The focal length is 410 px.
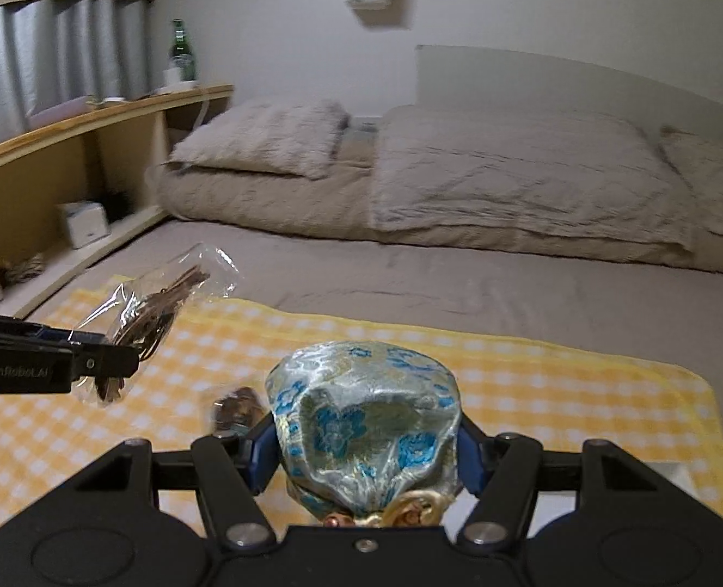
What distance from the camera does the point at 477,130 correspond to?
826mm

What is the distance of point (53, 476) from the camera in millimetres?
303

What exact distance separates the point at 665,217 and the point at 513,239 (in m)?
0.348

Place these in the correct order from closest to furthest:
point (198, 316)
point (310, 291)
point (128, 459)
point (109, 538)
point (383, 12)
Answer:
point (109, 538), point (128, 459), point (198, 316), point (310, 291), point (383, 12)

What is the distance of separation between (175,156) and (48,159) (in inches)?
13.79

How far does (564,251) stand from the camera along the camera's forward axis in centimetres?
71.7

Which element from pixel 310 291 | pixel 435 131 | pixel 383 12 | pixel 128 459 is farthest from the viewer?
pixel 383 12

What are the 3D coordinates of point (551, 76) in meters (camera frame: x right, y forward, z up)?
(0.498, 0.884, 0.587)

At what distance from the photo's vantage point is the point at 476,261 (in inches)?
27.99

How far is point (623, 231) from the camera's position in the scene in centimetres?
67.7

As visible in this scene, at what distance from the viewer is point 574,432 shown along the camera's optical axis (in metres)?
0.364

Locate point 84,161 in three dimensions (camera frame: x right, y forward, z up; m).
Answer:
(-0.752, 0.870, 0.368)

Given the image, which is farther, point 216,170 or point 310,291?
point 216,170

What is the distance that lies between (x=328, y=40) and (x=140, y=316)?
1.068 metres

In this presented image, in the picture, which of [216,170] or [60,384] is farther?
[216,170]

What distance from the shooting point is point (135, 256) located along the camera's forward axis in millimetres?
748

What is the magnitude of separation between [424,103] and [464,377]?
2.754 feet

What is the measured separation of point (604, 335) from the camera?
0.499 m

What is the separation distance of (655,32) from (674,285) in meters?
0.753

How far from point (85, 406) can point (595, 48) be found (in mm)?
1321

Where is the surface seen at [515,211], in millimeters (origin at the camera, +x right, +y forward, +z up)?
(294, 729, 161)

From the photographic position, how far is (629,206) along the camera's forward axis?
0.676m

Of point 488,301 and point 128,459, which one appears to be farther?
point 488,301
